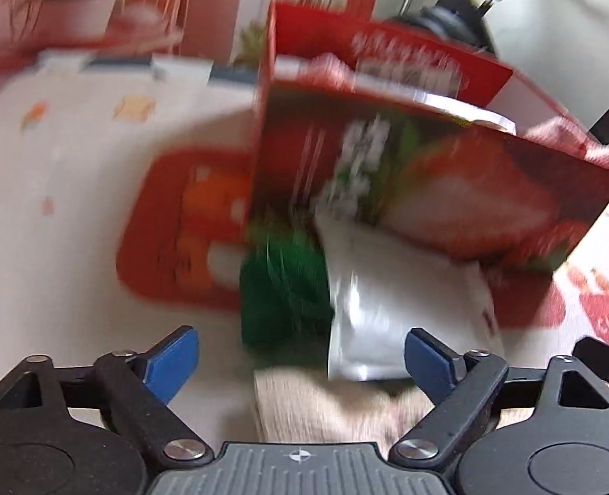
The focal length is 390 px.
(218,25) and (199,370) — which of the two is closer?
(199,370)

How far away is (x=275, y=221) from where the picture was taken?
238 millimetres

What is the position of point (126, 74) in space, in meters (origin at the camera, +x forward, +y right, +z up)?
(0.400, -0.210, 0.203)

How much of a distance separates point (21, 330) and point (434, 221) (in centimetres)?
26.1

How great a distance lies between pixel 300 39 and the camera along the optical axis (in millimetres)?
344

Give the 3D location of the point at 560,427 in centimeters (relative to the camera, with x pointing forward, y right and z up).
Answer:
(5.8, 4.9, -3.5)

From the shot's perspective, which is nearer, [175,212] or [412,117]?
[412,117]

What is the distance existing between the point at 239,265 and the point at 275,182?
0.194ft

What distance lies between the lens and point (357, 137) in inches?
7.96

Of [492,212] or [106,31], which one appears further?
[106,31]

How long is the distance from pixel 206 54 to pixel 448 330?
693 mm

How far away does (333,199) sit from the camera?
0.233 m

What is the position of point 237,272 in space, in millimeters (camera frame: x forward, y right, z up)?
(242, -42, -15)

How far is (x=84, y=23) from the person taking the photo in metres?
0.507

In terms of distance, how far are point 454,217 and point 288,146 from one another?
4.82 inches

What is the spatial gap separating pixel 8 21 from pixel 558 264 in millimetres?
800

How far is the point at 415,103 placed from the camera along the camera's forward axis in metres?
0.189

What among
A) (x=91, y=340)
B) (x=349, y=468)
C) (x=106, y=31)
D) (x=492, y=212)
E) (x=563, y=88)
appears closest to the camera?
(x=349, y=468)

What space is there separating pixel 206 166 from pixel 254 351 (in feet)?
0.541

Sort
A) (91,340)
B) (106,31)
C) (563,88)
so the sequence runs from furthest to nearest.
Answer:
(563,88) → (106,31) → (91,340)

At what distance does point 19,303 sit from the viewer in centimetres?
18.5

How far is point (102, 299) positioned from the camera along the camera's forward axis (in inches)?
8.04

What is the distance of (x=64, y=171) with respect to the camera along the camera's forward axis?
26.7cm
